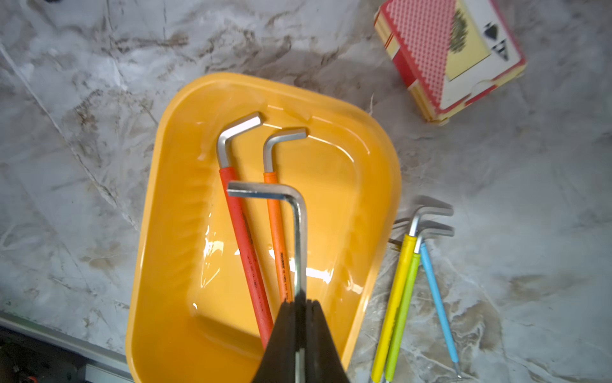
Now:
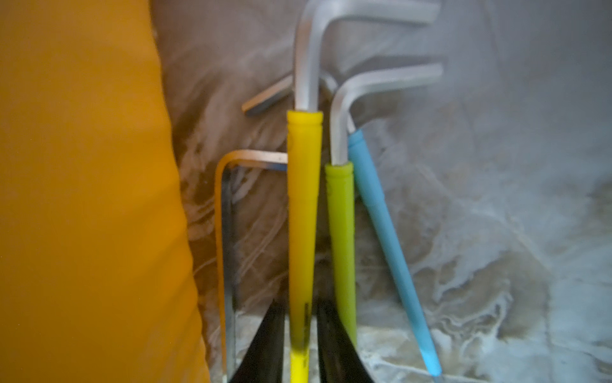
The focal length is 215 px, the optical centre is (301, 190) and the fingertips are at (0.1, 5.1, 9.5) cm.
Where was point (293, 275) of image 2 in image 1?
[392, 293]
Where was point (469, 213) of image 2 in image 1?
[464, 280]
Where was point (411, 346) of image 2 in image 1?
[436, 346]
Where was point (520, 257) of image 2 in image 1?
[486, 304]
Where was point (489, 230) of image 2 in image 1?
[472, 289]
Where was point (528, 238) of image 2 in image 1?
[488, 296]
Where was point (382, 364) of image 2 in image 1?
[421, 356]
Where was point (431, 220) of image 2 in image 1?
[449, 280]
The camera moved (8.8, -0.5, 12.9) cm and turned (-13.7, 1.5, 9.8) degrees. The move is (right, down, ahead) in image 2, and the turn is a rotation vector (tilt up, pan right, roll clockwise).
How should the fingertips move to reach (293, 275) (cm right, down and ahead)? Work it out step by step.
In image 1: (392, 293)
Lens distortion: small
With the camera's turn undone = (392, 293) rotated by (13.7, -1.5, -9.8) degrees = (390, 220)
Shift in x = 390 - 293 = 97 px
Pixels from centre = 390 - 301 = 89 px
Depth = (focal length * move right - pixels from centre * move ahead) / shift = (215 * 8.8 - 89 * 12.9) / 97 = (1892 - 1148.1) / 97 = 743.9 / 97 = 7.7 cm
Right of the camera ~ -0.3 cm
Down from the camera ~ 2.8 cm
From the fingertips = (right, down, depth) - fingertips = (-0.3, 2.8, 7.7) - (0.1, 5.1, 9.5) = (-0.4, -2.3, -1.8) cm
Between the fingers? no
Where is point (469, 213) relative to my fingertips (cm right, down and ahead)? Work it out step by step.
In image 1: (464, 280)
Lens distortion: small, but non-square pixels can throw off triangulation
Depth by eye ~ 7.5 cm
Right of the camera = (x - centre x) * depth / focal length = (469 - 301) * 7.5 / 215 = 5.9 cm
Down from the camera = (y - centre y) * depth / focal length = (213 - 190) * 7.5 / 215 = 0.8 cm
From the fingertips = (right, down, depth) - fingertips = (5.9, 0.8, 7.5) - (0.1, 5.1, 9.5) = (5.8, -4.3, -2.0) cm
Between the fingers? no
